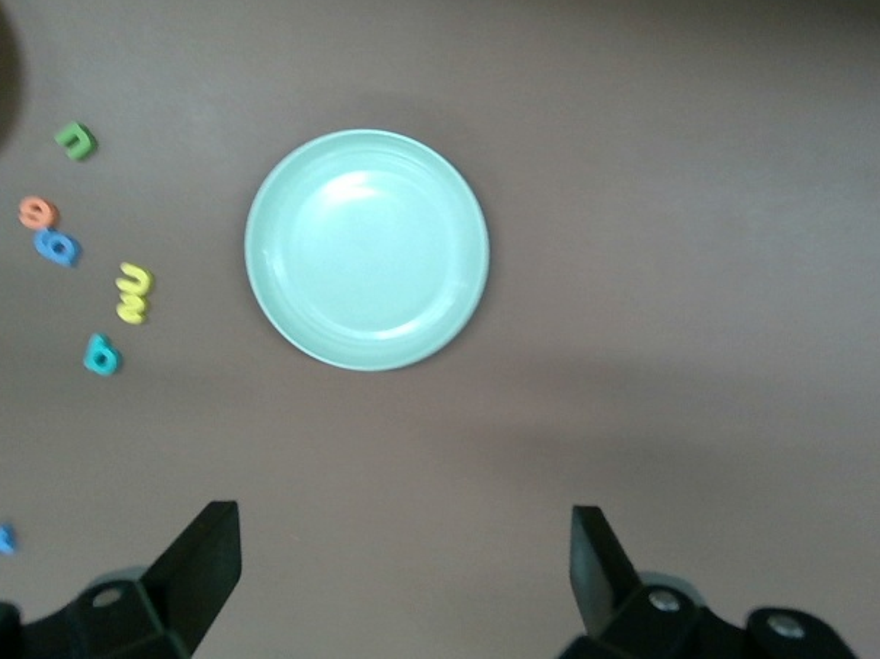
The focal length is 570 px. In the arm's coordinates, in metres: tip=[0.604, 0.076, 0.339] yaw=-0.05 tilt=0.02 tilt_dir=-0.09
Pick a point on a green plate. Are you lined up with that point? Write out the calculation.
Green plate: pixel (365, 249)
Where the gripper would land: (424, 338)
Error right in the image ≈ -0.049 m
Error up in the image ≈ 0.076 m
Image right, in the arm's axes = (cos(yaw), sin(yaw)) = (cos(-0.05), sin(-0.05)) = (0.999, -0.050)
Image up, in the arm's axes = (-sin(yaw), cos(yaw)) = (0.050, 0.999)
Move = error right × image right + error up × image up = -0.049 × (0.999, -0.050) + 0.076 × (0.050, 0.999) = (-0.045, 0.078) m
New position = tip + move = (0.604, 0.076) + (-0.045, 0.078) = (0.559, 0.154) m
Distance to move = √((-0.045)² + 0.078²) = 0.090 m
Lined up (within 0.02 m)? 0.090 ≥ 0.02, so no
